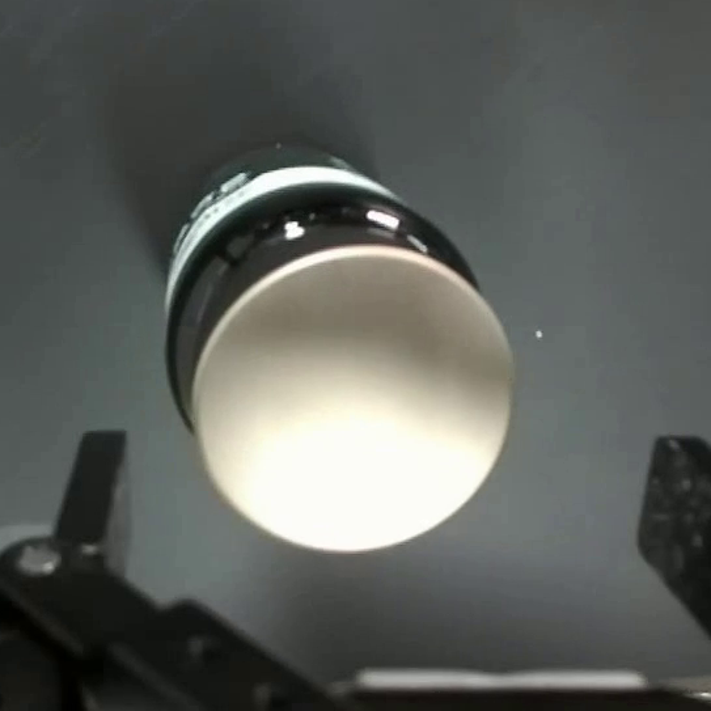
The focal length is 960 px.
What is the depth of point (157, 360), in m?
0.278
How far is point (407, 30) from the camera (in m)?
0.251
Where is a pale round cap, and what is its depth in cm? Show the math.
Position in the image: (352, 402)
Opposite edges: (194, 384), (508, 410)
Span in the image = sqrt((508 - 194)**2 + (410 - 384)**2) = 315 px
Actual span ~ 5.2 cm
Depth = focal length * actual span / span in the image = 960 * 5.2 / 315 = 15.8 cm
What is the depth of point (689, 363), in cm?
28.4
